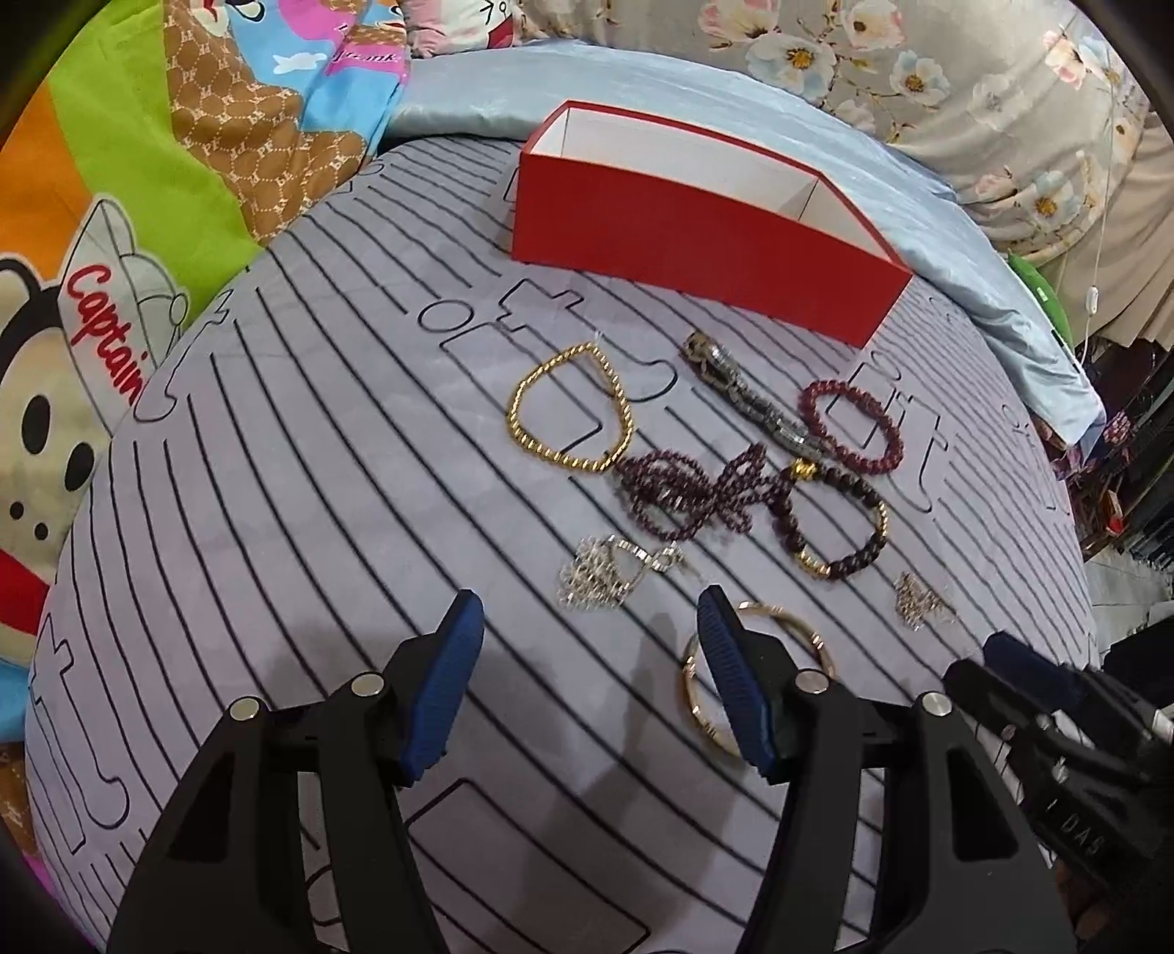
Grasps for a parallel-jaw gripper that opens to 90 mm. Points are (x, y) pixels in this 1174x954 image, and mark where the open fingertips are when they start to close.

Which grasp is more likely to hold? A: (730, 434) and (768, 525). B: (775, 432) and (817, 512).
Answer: A

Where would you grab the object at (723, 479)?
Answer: [[708, 415], [765, 554]]

